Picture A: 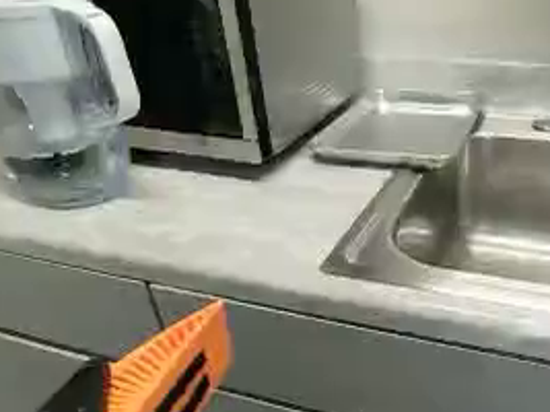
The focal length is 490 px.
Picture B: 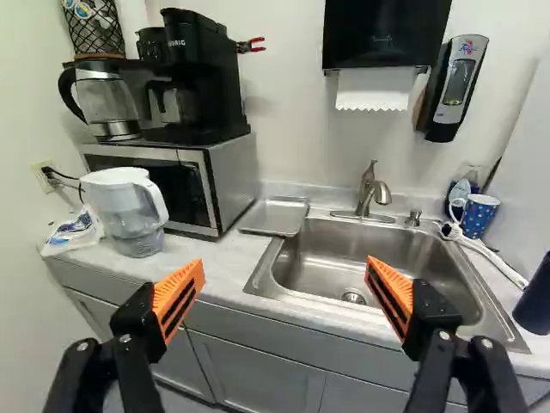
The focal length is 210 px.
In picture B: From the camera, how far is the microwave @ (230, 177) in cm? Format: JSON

{"value_cm": 72.1}

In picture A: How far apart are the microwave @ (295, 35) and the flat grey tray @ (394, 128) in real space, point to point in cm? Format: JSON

{"value_cm": 21.6}

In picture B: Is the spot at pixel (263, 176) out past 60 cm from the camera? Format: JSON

{"value": true}

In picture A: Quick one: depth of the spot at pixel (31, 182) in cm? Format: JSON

{"value_cm": 74.2}

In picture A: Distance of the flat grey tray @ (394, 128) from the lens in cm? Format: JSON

{"value_cm": 80.8}

